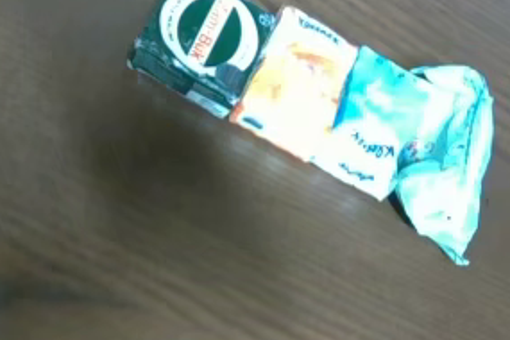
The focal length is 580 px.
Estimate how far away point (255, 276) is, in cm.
30.7
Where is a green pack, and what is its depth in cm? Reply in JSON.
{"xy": [199, 43], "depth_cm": 30.5}
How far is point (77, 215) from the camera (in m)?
0.288
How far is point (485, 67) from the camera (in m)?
0.393
